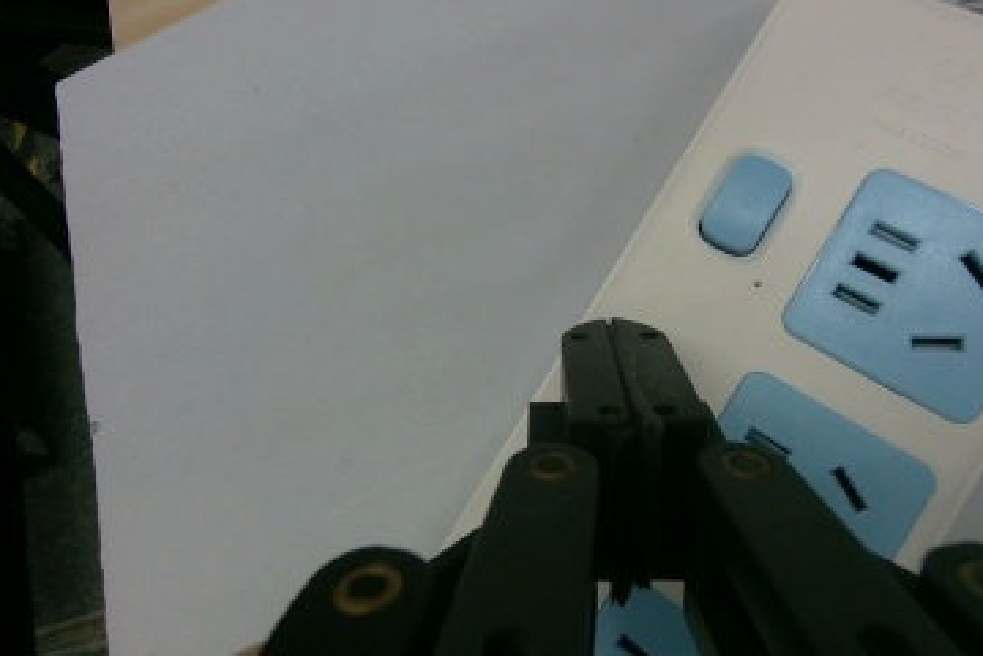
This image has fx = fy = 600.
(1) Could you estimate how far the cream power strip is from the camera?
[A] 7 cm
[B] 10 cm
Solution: [B] 10 cm
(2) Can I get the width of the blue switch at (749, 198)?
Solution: 1 cm
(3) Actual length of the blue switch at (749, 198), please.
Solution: 2 cm
